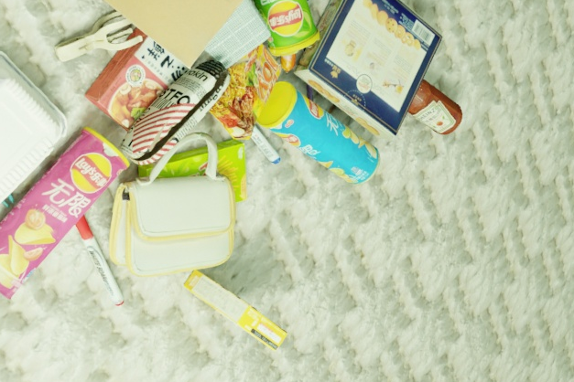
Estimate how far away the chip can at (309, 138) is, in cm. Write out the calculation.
Edge pixels: (267, 98), (376, 168)
Real span parallel to the image plane ≈ 18.7 cm
Span in the image = √((376 - 267)² + (168 - 98)²) = 130 px
Focal length ≈ 840 px
Distance from the camera = focal length × real span / span in the image = 840 × 18.7 / 130 = 120.8 cm
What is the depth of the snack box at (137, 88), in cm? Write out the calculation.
Edge pixels: (163, 49), (101, 111)
Real span parallel to the image plane ≈ 11.0 cm
Span in the image = √((163 - 101)² + (111 - 49)²) = 88 px
Distance from the camera = focal length × real span / span in the image = 840 × 11.0 / 88 = 105.0 cm
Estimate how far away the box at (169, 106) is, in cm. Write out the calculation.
Edge pixels: (129, 159), (223, 65)
Real span parallel to the image plane ≈ 16.0 cm
Span in the image = √((223 - 129)² + (159 - 65)²) = 133 px
Distance from the camera = focal length × real span / span in the image = 840 × 16.0 / 133 = 101.1 cm
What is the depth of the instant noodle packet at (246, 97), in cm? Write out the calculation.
Edge pixels: (266, 46), (225, 130)
Real span parallel to the image plane ≈ 12.5 cm
Span in the image = √((266 - 225)² + (130 - 46)²) = 93 px
Distance from the camera = focal length × real span / span in the image = 840 × 12.5 / 93 = 112.9 cm
